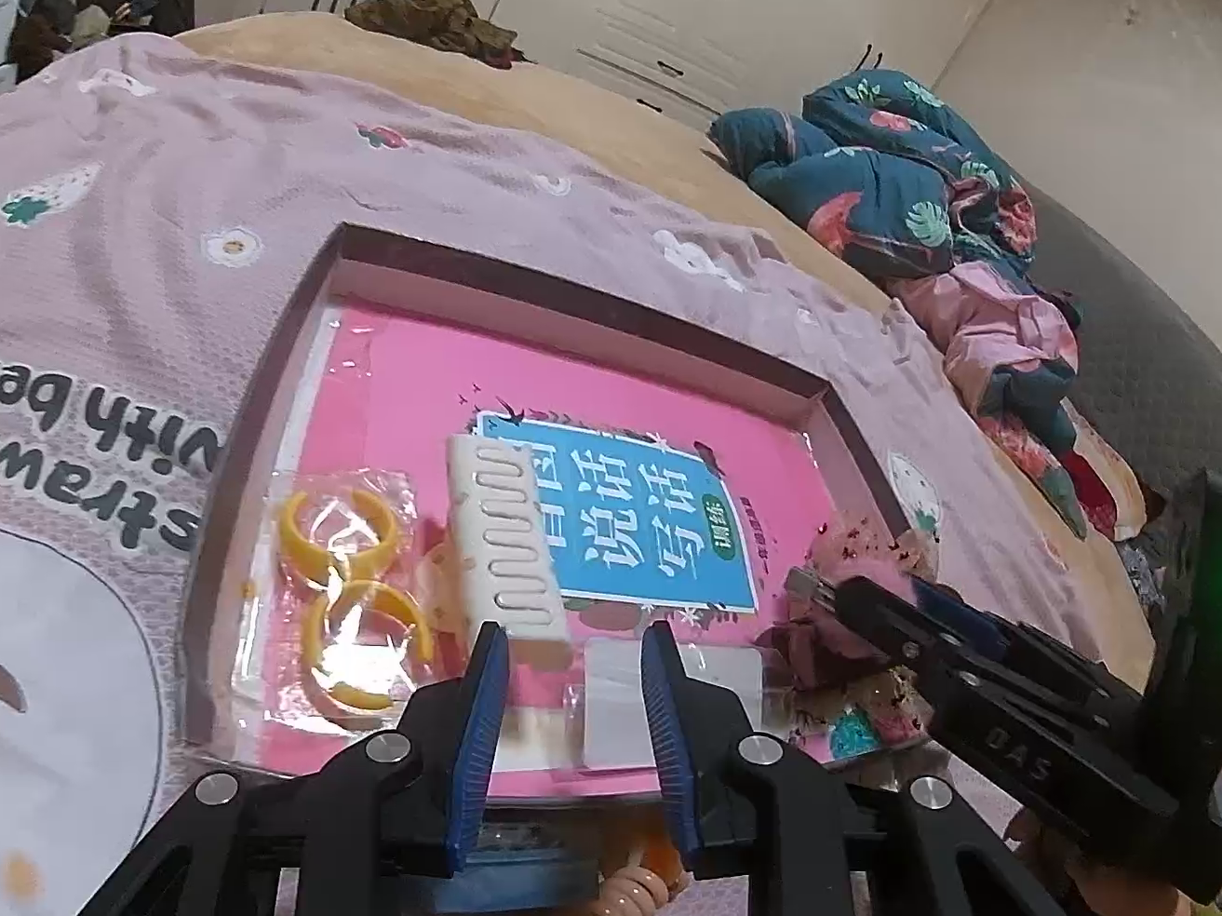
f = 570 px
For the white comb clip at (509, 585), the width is 2.5 cm.
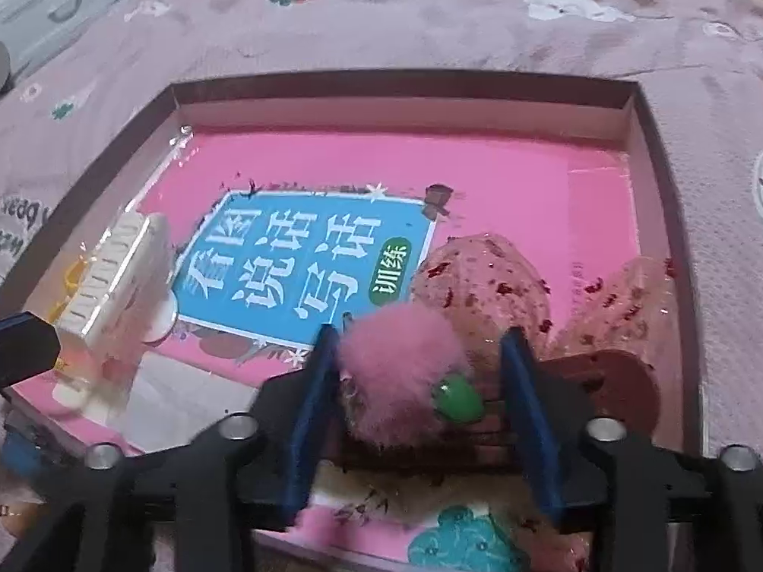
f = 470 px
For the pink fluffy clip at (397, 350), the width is 3.2 cm.
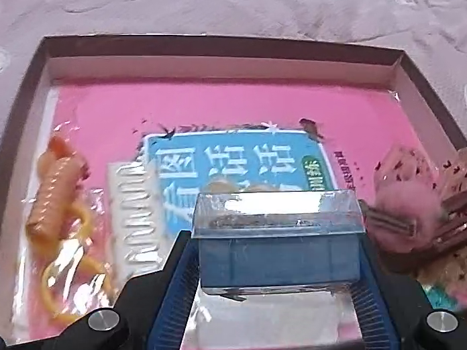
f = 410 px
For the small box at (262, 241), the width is 2.6 cm.
